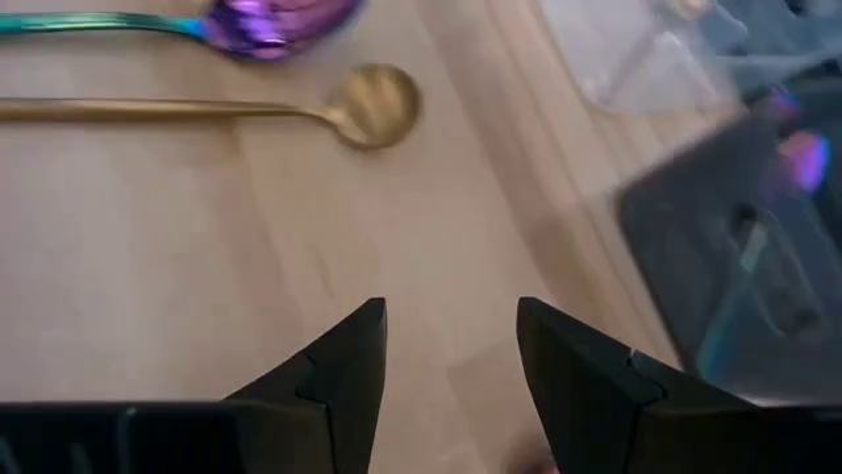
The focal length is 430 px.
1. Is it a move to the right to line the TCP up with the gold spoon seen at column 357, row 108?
No
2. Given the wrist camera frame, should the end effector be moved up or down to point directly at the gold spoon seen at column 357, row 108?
Up
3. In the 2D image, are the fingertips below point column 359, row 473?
No
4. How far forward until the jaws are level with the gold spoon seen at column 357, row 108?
About 0.086 m
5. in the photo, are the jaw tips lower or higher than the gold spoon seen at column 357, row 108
Lower
